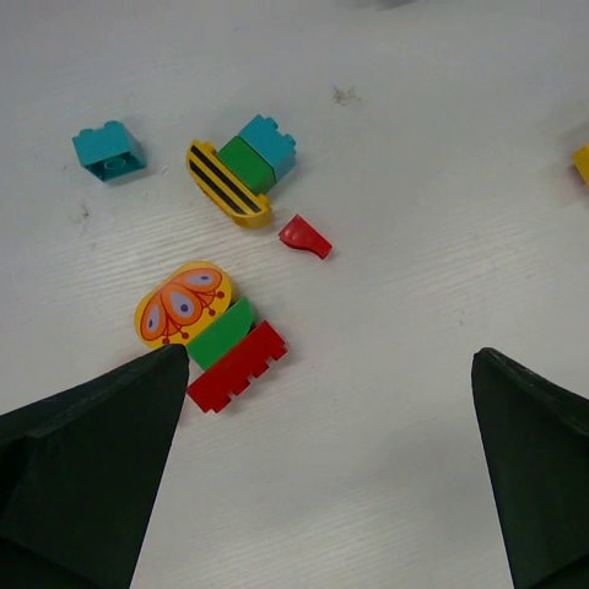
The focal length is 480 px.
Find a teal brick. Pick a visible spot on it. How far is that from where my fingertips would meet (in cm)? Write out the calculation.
Where the fingertips would meet: pixel (325, 356), depth ≈ 14.9 cm
Teal brick: pixel (109, 151), depth ≈ 29.0 cm
Ahead = object depth - fingertip depth = 29.0 - 14.9 = 14.1 cm
Right of the fingertips ≈ -13.7 cm
Down from the fingertips ≈ -10.8 cm
Straight-line distance = √(ahead² + right² + down²) = √(14.1² + (-13.7)² + (-10.8)²) = 22.4 cm
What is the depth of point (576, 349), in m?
0.334
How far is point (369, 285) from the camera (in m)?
0.327
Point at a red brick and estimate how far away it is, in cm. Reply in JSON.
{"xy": [238, 366], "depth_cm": 28.7}
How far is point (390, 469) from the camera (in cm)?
31.9
